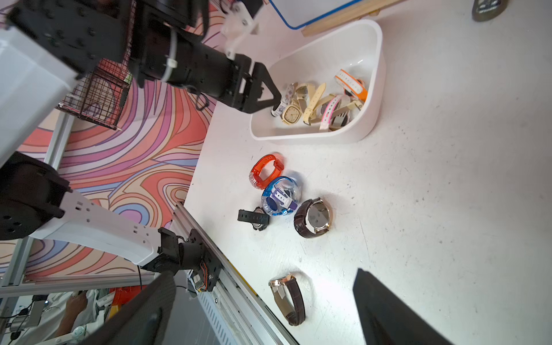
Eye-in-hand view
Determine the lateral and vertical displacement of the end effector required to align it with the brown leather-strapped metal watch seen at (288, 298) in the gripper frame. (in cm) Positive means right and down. (+3.2, +22.4)
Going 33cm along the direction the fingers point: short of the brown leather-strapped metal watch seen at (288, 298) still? No.
